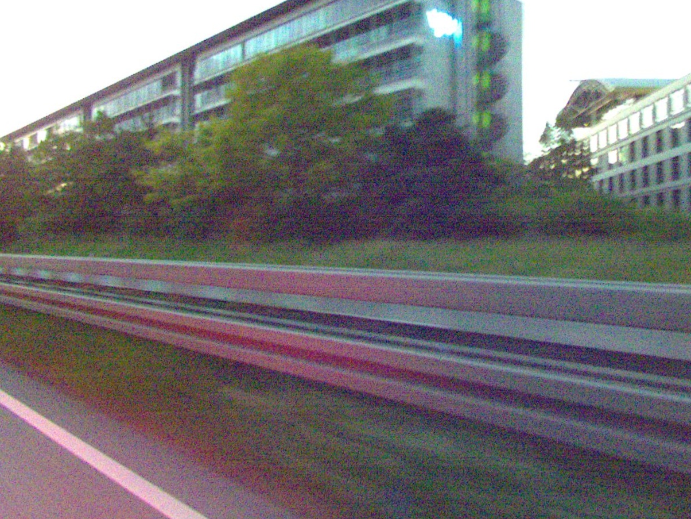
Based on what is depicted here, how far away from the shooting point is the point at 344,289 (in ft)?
64.3

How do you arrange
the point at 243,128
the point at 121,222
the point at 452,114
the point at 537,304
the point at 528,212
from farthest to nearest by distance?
the point at 121,222 > the point at 243,128 > the point at 452,114 > the point at 528,212 > the point at 537,304

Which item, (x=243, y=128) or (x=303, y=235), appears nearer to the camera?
(x=243, y=128)

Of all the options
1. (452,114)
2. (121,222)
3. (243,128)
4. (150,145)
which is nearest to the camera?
(452,114)

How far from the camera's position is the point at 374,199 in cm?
3122

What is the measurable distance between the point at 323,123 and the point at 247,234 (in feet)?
36.4

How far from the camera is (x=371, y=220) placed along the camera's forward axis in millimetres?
34864

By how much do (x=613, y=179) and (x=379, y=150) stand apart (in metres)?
50.6

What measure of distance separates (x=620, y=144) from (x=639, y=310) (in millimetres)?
65035

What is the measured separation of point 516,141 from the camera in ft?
173

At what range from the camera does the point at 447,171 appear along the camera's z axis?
29634 mm

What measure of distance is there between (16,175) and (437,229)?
5358cm

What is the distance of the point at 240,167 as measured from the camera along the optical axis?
3905cm

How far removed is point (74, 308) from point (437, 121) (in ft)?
82.0

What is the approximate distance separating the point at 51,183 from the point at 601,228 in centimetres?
6359

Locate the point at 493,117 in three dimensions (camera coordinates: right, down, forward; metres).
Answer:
(13.29, -12.33, 49.50)

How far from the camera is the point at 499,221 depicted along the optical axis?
1128 inches

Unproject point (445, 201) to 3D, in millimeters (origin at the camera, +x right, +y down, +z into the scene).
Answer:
(5355, -3016, 30111)

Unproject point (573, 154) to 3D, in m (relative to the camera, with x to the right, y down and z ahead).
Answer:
(27.73, -12.42, 66.55)

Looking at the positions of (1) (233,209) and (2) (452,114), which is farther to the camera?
(1) (233,209)

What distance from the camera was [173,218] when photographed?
52.4m

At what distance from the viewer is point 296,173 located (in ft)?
121

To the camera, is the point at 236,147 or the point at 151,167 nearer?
the point at 236,147
